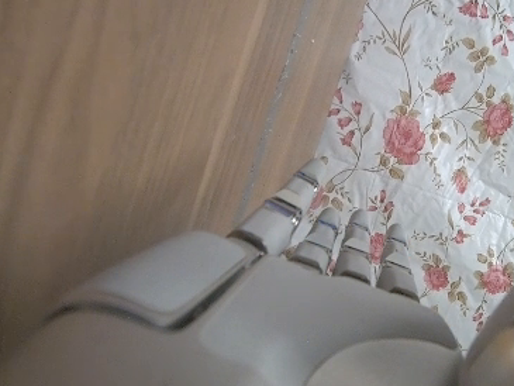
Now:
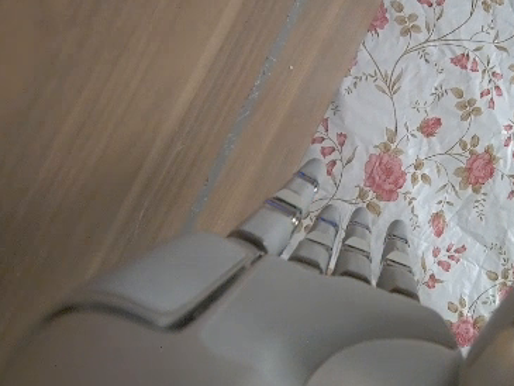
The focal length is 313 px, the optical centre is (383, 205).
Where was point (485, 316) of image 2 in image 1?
[513, 263]
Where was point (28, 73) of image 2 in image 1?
[127, 87]
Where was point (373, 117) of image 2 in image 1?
[386, 81]
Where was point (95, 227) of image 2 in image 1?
[177, 224]
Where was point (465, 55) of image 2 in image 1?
[473, 2]
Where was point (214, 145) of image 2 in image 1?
[257, 132]
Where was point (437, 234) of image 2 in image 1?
[460, 190]
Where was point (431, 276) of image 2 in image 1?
[459, 232]
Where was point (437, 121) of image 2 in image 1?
[451, 76]
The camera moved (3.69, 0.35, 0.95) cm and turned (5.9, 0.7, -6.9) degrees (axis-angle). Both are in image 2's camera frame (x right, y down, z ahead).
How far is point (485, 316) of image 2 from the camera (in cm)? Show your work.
Match in image 1: (513, 263)
Lens distortion: small, but non-square pixels can throw off triangulation
Estimated depth ≈ 59.2 cm
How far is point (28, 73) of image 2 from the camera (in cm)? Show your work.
Match in image 1: (127, 87)
Lens distortion: small, but non-square pixels can throw off triangulation
Estimated depth ≈ 12.2 cm
